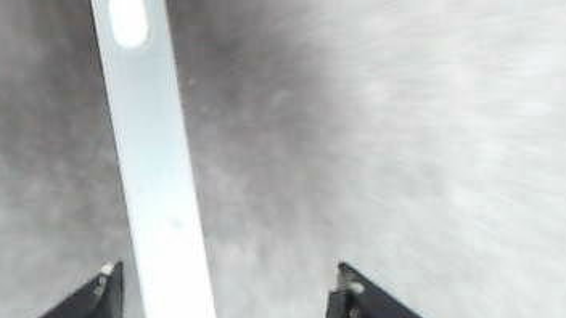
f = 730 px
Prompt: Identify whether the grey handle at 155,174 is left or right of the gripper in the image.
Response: Left.

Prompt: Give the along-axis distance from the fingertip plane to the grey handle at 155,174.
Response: About 6.3cm.

